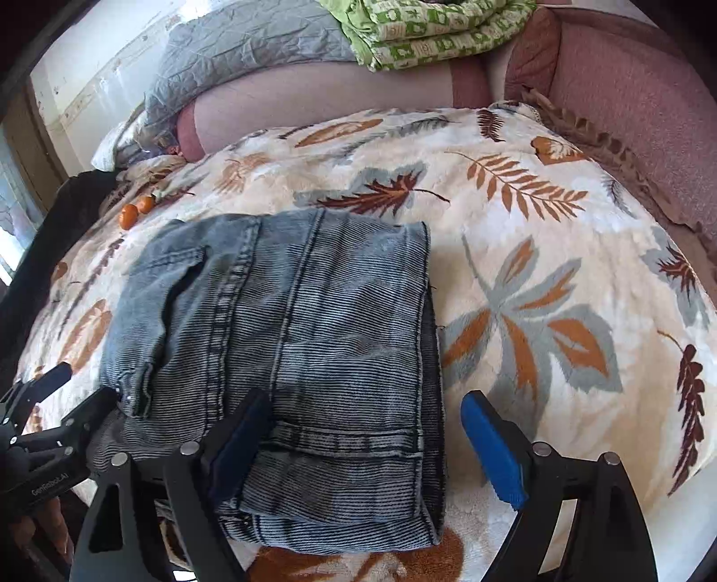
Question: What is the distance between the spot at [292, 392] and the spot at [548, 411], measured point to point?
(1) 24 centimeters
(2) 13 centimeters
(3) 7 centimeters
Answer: (2) 13 centimeters

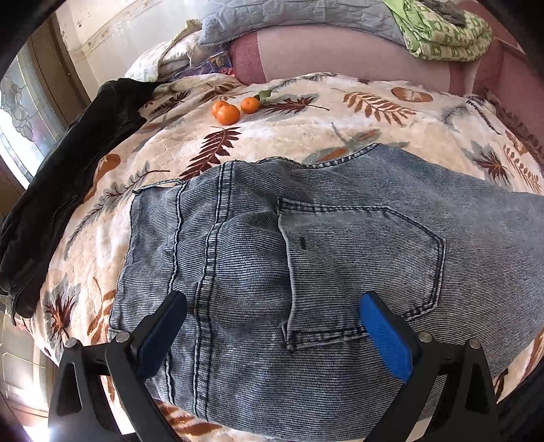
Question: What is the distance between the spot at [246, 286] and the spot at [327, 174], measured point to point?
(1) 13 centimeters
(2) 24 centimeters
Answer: (1) 13 centimeters

